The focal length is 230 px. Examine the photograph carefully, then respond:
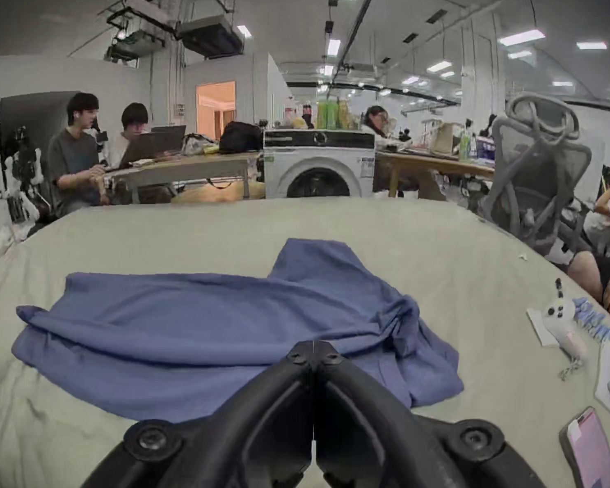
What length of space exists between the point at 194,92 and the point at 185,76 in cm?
56.7

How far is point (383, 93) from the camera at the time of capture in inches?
258.05

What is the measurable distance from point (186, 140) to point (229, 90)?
5327 millimetres

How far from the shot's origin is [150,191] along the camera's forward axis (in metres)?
1.412

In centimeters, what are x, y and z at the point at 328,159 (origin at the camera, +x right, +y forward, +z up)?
(12.0, 114.2, 43.2)

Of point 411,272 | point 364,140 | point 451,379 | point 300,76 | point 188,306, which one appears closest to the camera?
point 451,379

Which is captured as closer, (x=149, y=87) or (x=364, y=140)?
(x=364, y=140)

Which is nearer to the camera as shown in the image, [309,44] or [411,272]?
[411,272]

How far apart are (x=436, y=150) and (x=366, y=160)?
44.0 centimetres

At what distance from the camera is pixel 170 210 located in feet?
2.673

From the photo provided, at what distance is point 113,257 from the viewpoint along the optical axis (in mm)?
454

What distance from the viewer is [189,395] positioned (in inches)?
7.62

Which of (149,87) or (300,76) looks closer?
(149,87)

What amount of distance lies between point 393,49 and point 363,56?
1135mm

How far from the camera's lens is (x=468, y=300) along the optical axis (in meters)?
0.323

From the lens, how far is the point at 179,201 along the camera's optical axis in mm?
1460

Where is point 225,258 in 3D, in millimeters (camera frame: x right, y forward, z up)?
(-166, 465, -29)

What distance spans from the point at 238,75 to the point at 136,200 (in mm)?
5332

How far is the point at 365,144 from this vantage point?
1110 mm

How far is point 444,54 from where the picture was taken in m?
4.489

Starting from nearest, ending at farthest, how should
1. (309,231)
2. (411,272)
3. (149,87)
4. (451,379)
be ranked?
1. (451,379)
2. (411,272)
3. (309,231)
4. (149,87)

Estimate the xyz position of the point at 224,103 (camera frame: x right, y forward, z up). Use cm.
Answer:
(-219.4, 529.3, 376.2)

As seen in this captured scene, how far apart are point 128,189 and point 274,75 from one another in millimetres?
5969
